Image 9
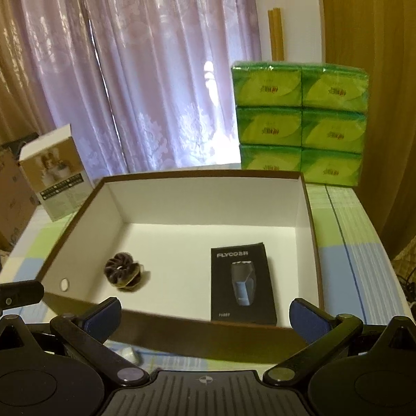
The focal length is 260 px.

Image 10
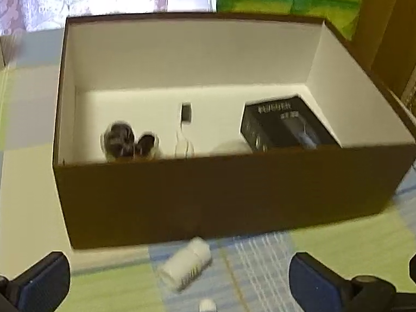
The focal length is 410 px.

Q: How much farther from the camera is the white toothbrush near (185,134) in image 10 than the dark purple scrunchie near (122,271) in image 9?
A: 112 millimetres
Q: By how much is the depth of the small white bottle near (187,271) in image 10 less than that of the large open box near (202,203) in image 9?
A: 90 millimetres
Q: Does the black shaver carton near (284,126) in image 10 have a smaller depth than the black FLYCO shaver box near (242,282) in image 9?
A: no
